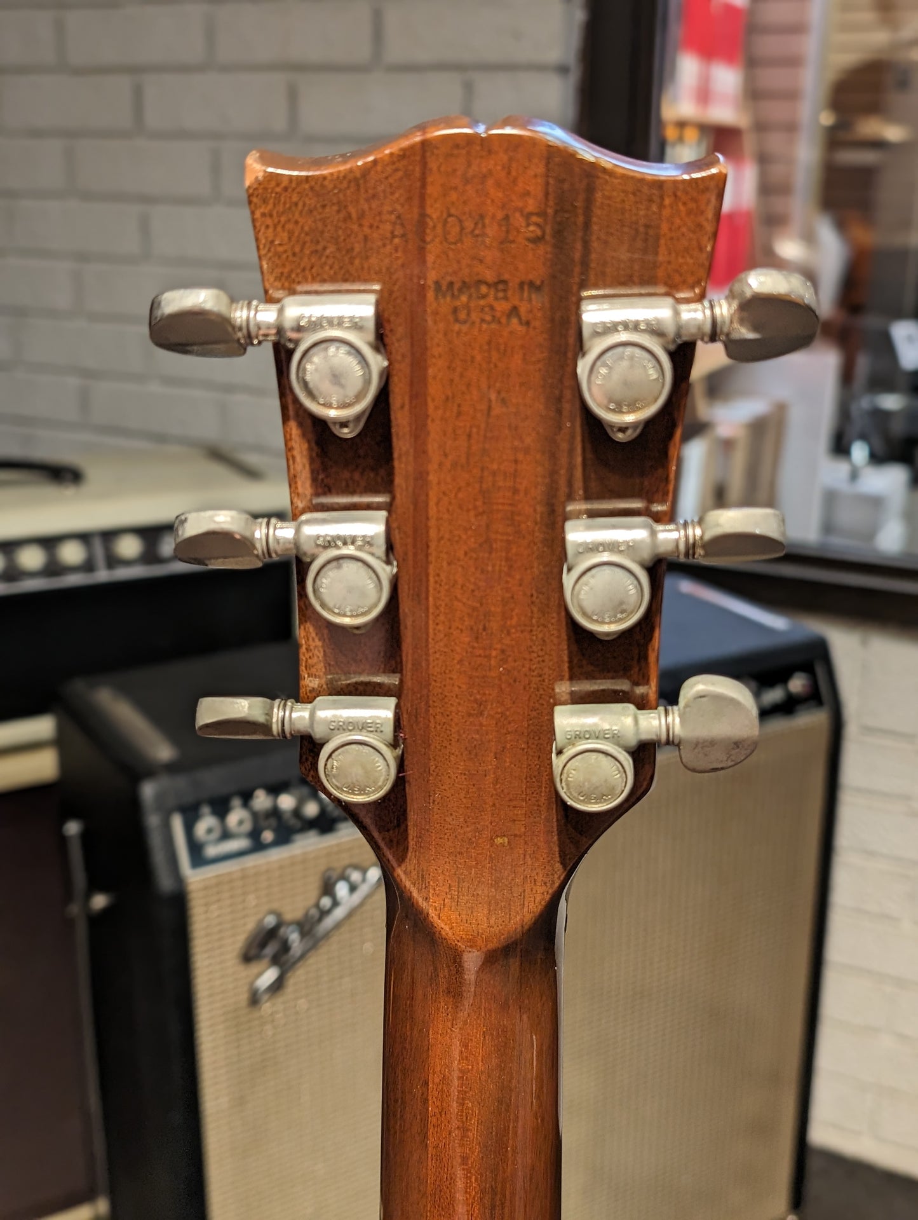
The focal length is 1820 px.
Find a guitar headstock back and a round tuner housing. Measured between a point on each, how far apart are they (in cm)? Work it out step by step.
Guitar headstock back: at (486, 484), depth ≈ 36.6 cm
Round tuner housing: at (337, 375), depth ≈ 34.1 cm
Offset in the image plane ≈ 3.4 cm
Depth offset = 36.6 − 34.1 = 2.5 cm
Distance = √(offset in the image plane² + depth offset²) = √(3.4² + 2.5²) = 4.2 cm
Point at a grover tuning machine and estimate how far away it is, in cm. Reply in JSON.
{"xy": [294, 325], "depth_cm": 34.5}
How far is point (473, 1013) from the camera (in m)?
0.409
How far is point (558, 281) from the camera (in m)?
0.350
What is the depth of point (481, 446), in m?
0.364
